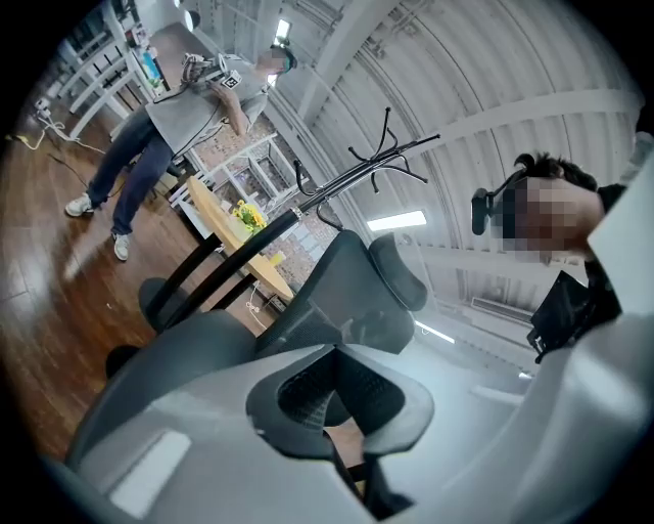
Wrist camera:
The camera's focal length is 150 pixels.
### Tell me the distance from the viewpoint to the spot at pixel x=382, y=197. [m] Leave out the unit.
2.17

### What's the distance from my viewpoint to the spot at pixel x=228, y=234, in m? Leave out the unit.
0.46

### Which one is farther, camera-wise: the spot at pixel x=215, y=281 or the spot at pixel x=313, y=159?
spot at pixel x=313, y=159

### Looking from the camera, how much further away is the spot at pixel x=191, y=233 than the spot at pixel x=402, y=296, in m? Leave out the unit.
1.03

